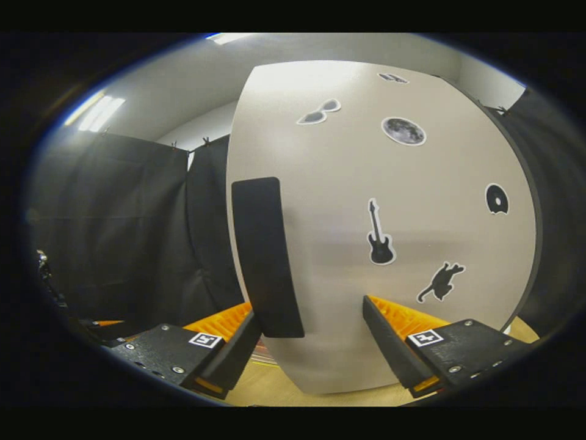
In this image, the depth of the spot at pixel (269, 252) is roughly 11.1cm.
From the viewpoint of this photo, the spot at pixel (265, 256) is 11.1cm away.
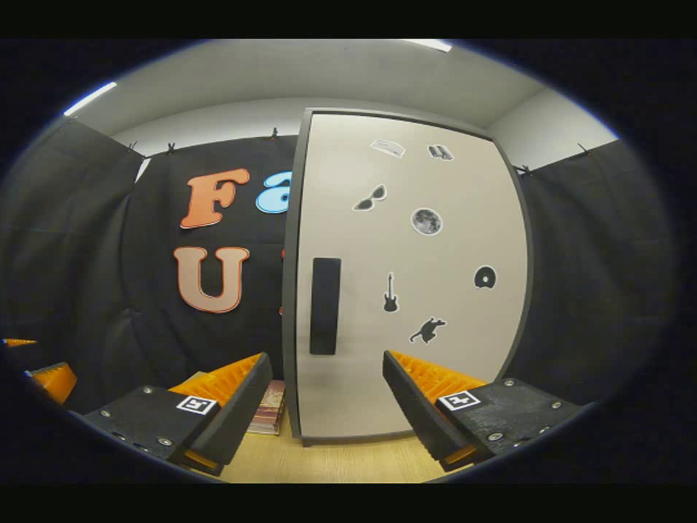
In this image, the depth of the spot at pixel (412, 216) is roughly 28.8cm.
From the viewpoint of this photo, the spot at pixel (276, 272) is 70.8cm away.
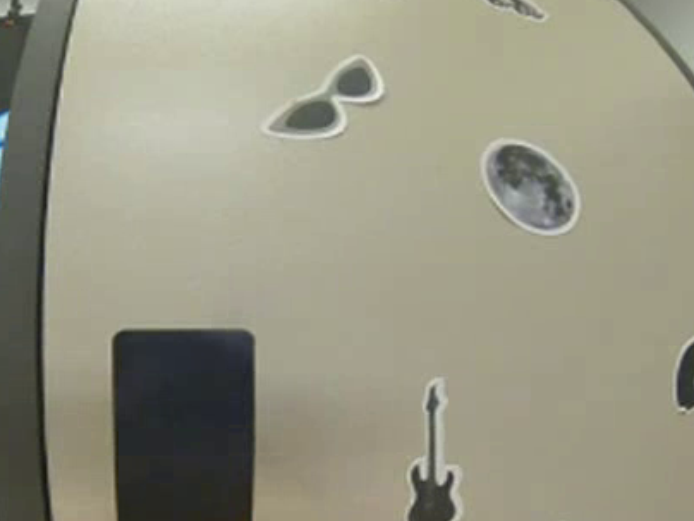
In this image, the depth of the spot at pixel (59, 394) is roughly 13.4cm.
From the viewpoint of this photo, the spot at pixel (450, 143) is 20.5cm away.
